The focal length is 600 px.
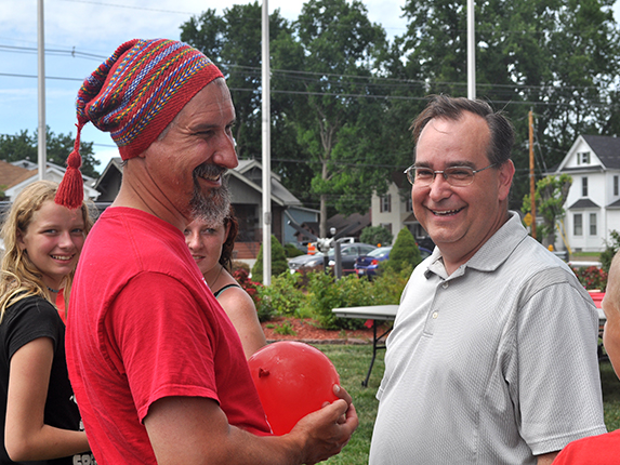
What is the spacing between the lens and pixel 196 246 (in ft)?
10.3

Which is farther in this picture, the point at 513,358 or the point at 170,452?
the point at 513,358

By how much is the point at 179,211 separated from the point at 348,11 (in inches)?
2268

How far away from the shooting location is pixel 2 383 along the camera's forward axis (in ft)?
7.84

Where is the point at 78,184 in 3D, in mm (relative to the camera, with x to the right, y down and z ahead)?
(-803, -167, 2075)

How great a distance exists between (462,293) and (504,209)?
497 mm

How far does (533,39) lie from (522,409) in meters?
53.2

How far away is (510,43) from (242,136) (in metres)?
25.7

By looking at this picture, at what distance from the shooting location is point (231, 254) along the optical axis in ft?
11.8

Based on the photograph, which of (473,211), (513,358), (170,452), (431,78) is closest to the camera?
(170,452)

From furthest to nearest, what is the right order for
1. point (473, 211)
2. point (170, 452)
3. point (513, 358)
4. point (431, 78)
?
point (431, 78), point (473, 211), point (513, 358), point (170, 452)

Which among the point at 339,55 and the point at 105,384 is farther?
the point at 339,55

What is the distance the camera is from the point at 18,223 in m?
2.76

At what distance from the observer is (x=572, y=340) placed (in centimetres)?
217

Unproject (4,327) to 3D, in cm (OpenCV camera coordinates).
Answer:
(-119, 37, 233)

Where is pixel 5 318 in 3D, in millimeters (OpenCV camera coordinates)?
(-1199, 339, 2352)

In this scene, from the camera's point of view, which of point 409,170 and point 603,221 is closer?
point 409,170

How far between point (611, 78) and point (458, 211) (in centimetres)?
6276

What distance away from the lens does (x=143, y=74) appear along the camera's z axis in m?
1.61

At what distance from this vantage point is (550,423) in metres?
2.12

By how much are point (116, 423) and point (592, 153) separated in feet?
189

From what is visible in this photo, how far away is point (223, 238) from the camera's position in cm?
330

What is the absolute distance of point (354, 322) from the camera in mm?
12653
